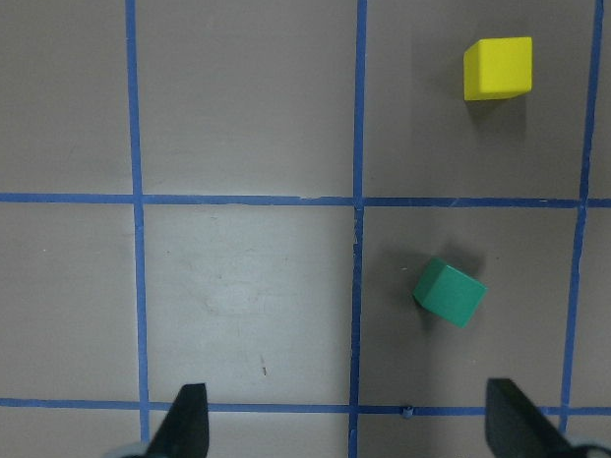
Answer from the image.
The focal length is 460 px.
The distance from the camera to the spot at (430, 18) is 47 cm.
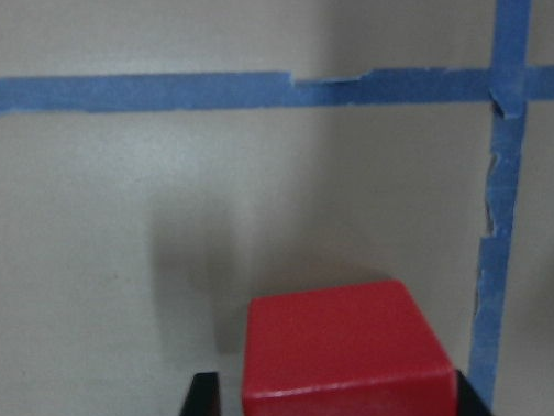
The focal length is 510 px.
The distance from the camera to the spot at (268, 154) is 15 cm.
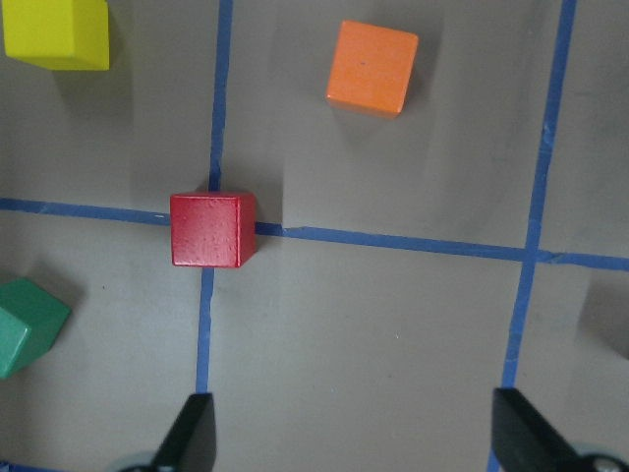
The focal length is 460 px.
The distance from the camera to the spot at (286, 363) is 37 cm.
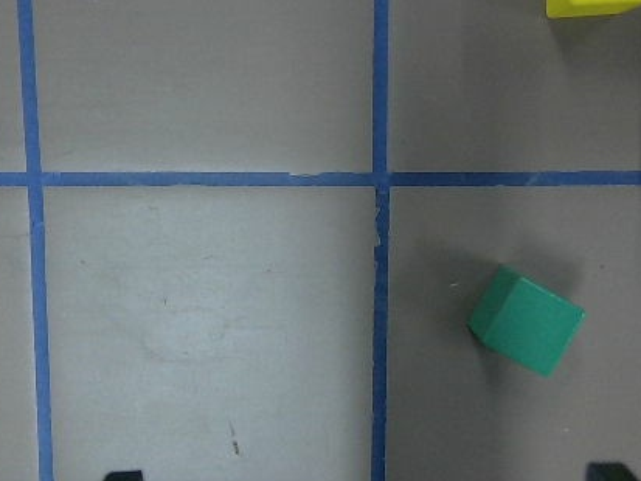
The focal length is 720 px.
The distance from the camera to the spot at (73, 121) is 48 cm.
